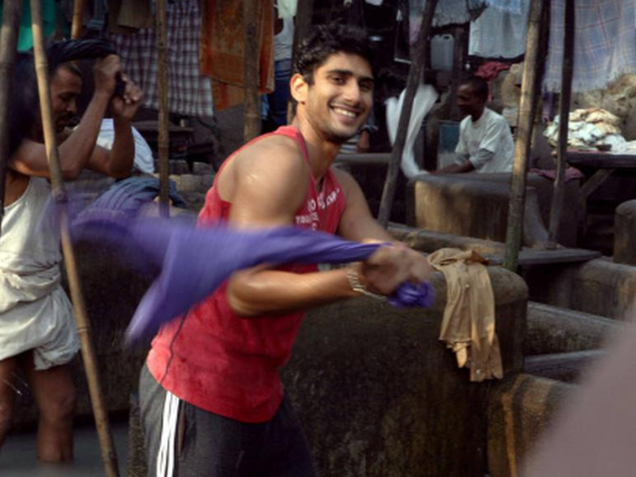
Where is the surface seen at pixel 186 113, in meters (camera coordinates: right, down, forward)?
(-0.91, -0.86, 9.97)

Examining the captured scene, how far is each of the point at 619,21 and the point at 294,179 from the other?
683cm

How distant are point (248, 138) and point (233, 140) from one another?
331 inches

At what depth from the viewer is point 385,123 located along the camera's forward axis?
14.8 metres

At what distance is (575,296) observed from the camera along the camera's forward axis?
8.50 m

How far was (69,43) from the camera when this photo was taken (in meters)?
5.19

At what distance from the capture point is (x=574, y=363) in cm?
563

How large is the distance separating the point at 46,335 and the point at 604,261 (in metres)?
4.07

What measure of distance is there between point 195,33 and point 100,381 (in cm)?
546

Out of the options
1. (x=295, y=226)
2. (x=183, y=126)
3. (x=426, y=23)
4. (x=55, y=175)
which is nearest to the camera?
(x=295, y=226)

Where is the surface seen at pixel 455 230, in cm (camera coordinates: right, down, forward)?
(93, -6, 977)

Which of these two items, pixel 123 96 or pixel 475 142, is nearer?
pixel 123 96

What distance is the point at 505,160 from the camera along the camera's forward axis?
11.1 meters

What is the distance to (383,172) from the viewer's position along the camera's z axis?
11.4 meters

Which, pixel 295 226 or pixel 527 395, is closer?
pixel 295 226

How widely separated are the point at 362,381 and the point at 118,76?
4.49 feet

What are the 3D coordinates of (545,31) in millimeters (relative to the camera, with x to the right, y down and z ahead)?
(1581, -1435, 9999)

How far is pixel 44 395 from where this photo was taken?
564 cm

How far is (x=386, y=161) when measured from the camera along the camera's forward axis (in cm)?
1146

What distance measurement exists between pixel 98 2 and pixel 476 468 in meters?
5.72

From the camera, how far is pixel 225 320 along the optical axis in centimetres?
338

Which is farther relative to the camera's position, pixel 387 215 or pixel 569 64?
pixel 569 64

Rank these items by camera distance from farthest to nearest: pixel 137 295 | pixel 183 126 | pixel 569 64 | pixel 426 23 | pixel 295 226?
pixel 183 126 > pixel 569 64 > pixel 426 23 > pixel 137 295 > pixel 295 226
